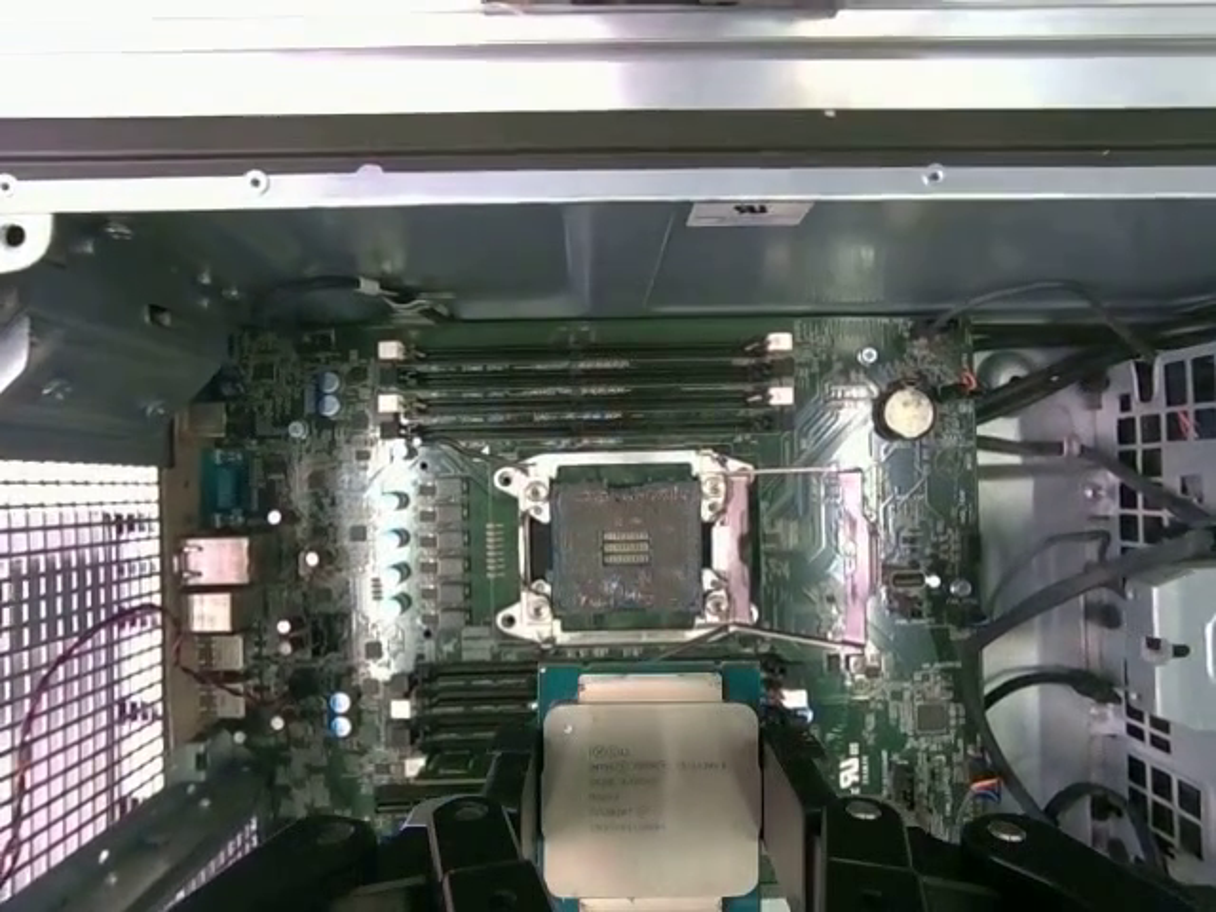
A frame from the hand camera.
How far should the jaws open to grab the open socket located at x=626, y=551? Answer: roughly 0.090 metres
What's the camera's distance to the cpu located at x=650, y=797? Answer: roughly 0.143 metres
Find the depth of the open socket located at x=626, y=551. Answer: roughly 0.298 metres
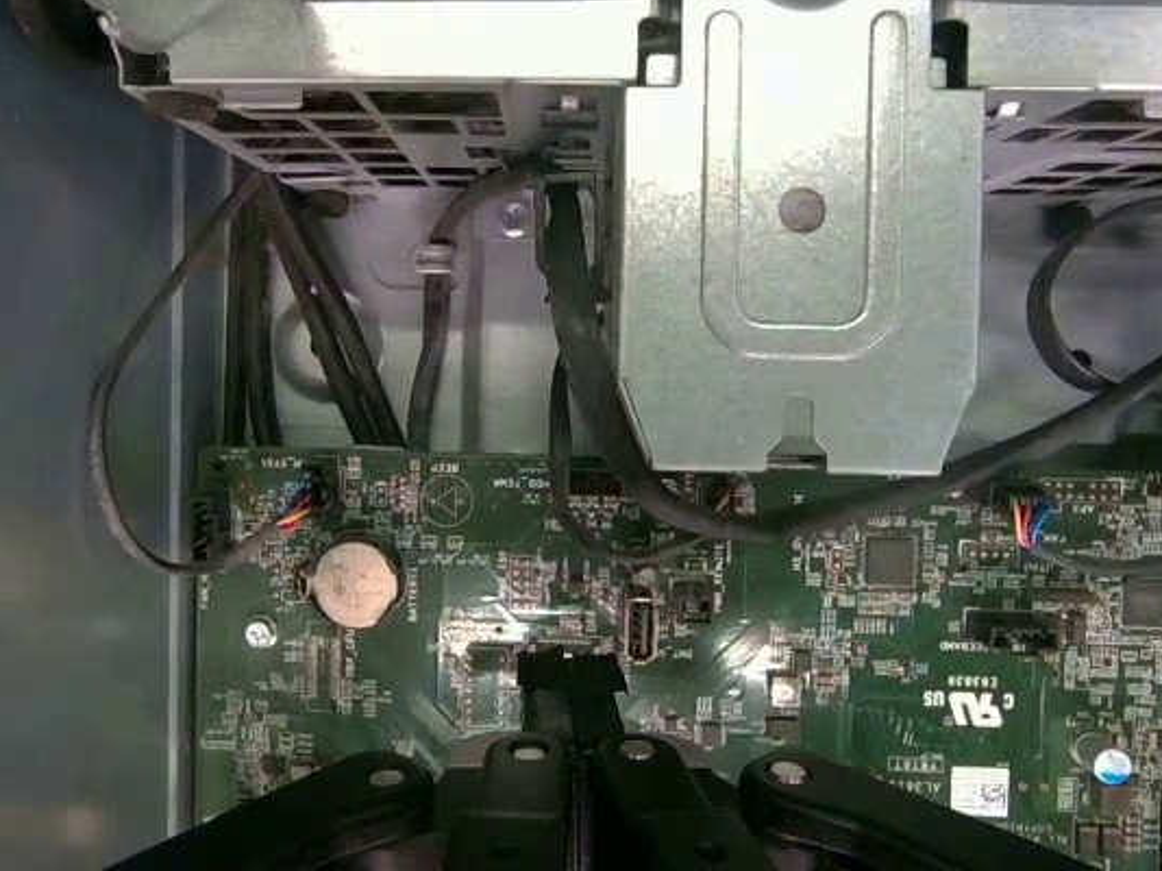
How far should the jaws open to grab the round coin battery located at x=353, y=584? Answer: roughly 0.020 metres
What's the camera's distance to the metal drive cage located at x=793, y=218? Answer: roughly 0.117 metres
Find the depth of the round coin battery located at x=353, y=584. Answer: roughly 0.200 metres
